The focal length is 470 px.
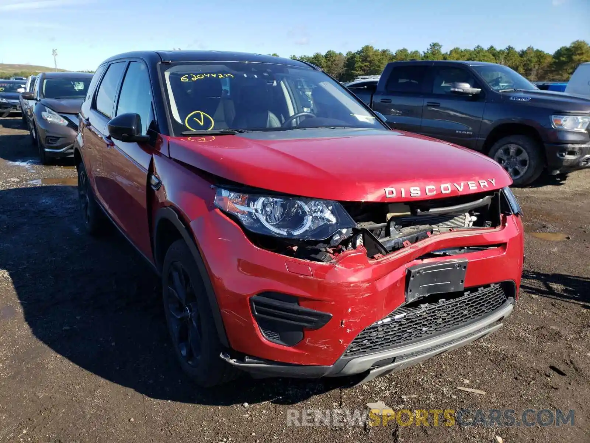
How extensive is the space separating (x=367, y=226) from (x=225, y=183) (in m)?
0.70

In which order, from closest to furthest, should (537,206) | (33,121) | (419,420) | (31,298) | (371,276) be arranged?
(371,276)
(419,420)
(31,298)
(537,206)
(33,121)

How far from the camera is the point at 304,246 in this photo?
2.01 m

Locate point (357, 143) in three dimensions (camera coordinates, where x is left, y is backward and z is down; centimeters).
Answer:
(-36, -270, -45)

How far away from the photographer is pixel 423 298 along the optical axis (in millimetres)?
2236

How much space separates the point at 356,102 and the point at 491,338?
2.07 meters

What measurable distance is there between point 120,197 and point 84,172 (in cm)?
165

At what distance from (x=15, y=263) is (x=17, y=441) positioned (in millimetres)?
2516

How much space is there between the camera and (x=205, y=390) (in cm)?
260

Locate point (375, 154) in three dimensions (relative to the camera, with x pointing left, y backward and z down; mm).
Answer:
(-418, -2439, -347)

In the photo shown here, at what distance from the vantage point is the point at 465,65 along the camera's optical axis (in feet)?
26.4

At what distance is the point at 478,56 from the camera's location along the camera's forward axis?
34344mm

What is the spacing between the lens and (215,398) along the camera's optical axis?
2551mm

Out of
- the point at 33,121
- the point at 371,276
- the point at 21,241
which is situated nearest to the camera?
the point at 371,276

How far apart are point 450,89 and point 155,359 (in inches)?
273

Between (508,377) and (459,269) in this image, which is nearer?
(459,269)

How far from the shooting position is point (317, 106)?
11.6ft

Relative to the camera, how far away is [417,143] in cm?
285

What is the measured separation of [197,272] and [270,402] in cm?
84

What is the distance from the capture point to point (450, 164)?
2414 millimetres

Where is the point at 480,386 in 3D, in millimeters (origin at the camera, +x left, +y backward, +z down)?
(-1061, -2678, 945)

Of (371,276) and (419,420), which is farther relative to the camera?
(419,420)

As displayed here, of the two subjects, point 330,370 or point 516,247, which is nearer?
point 330,370
